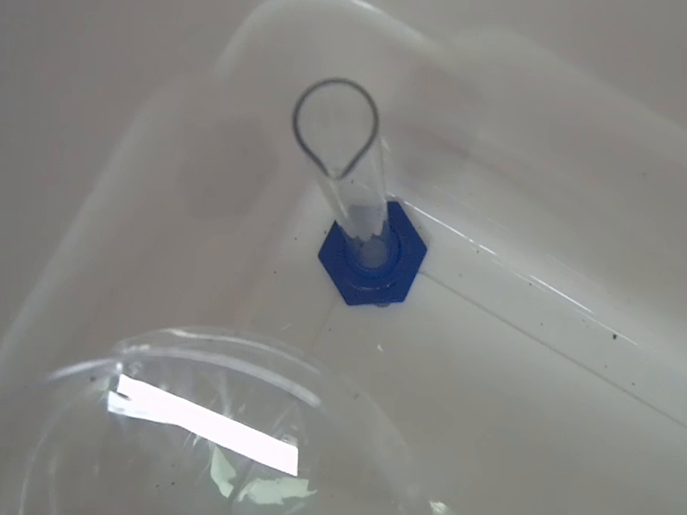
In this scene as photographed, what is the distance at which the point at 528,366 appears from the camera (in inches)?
8.28

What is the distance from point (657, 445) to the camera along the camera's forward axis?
20.5 cm

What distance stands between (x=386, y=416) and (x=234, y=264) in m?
0.085

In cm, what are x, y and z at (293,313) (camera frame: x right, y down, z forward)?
(-1.8, 2.2, 21.7)

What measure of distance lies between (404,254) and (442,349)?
40 millimetres

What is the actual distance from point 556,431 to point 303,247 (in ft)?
0.420

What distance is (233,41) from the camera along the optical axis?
0.229 m

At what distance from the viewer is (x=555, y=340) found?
210 millimetres

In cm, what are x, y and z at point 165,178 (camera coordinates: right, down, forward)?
(-6.9, -3.0, 22.7)

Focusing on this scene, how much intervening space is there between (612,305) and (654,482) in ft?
0.239

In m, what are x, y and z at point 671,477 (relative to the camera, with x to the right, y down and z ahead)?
(0.142, 0.089, 0.203)

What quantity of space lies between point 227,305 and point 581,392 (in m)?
0.151

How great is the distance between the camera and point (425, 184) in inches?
8.62

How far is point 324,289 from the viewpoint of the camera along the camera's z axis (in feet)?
0.712

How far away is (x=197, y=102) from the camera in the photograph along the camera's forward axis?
0.229 meters

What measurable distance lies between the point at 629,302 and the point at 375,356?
112mm

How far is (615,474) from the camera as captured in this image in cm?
20.5

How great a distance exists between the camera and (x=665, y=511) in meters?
0.203
